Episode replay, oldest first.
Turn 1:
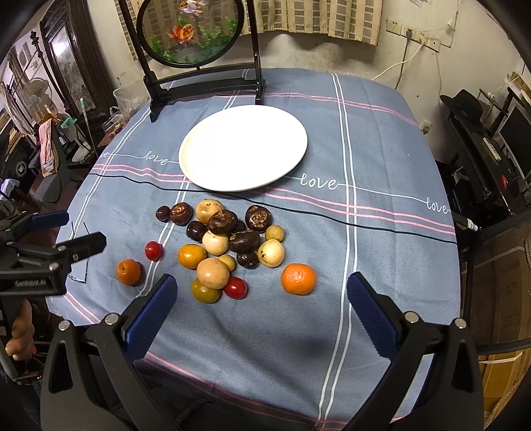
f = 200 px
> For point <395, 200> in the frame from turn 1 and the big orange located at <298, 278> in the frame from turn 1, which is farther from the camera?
Point <395, 200> in the frame from turn 1 is further away.
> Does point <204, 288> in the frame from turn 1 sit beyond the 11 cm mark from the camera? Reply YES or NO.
YES
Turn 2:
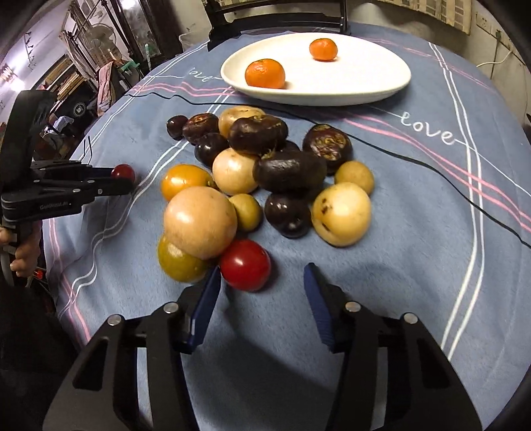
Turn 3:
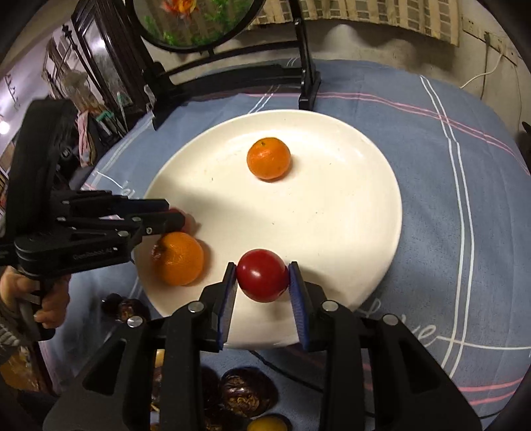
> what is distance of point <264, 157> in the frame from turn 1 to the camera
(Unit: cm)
38.7 cm from the camera.
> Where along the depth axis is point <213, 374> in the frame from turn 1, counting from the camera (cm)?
It's about 20.9 cm away.
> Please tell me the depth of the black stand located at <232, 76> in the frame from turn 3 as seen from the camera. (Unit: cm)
Roughly 31.8 cm from the viewpoint.
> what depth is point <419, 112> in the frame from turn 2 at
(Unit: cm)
It's roughly 15.8 cm from the lens.
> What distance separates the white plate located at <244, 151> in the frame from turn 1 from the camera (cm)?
40.1 cm from the camera.
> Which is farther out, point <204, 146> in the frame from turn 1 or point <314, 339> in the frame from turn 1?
Point <204, 146> in the frame from turn 1 is the more distant one.
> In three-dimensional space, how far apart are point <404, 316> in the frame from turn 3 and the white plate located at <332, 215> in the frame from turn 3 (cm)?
That's roughly 10.6 cm.
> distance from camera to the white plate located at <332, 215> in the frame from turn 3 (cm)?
It's about 17.0 cm away.
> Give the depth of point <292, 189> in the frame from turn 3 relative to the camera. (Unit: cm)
I'd say 19.7 cm.
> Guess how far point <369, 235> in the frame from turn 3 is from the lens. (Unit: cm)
I'd say 14.0 cm.
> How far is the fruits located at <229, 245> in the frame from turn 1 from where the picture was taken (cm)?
27.4 cm or so.
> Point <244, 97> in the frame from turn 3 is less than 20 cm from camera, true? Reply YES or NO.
NO
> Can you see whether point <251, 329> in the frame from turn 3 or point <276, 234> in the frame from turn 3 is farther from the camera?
Looks like point <276, 234> in the frame from turn 3.
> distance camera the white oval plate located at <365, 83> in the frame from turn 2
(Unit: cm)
It's about 19.0 cm away.
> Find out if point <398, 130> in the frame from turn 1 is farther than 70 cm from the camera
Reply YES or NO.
NO
